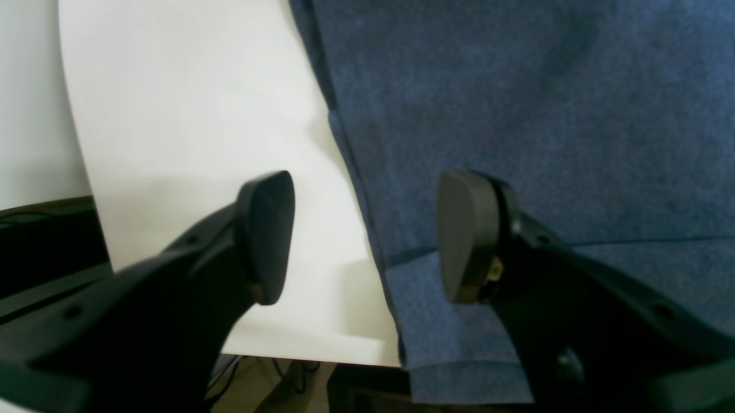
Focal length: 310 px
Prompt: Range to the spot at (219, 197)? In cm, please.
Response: 25.3 centimeters.

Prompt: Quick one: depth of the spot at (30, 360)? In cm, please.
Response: 4.4 centimeters.

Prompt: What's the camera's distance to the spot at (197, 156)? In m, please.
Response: 0.251 meters.

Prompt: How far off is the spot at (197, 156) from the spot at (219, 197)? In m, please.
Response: 0.037 meters.

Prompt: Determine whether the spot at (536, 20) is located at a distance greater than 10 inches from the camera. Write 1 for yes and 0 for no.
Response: 0

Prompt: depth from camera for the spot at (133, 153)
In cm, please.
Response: 27.1 centimeters.

